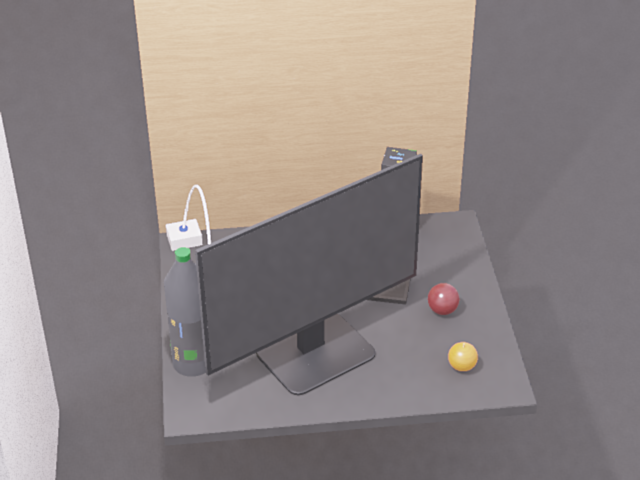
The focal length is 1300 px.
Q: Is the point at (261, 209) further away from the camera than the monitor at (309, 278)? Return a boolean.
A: True
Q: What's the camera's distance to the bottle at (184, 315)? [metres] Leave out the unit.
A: 2.6
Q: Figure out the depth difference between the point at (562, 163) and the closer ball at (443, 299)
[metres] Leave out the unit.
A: 1.5
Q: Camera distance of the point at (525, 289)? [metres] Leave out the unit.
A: 3.9
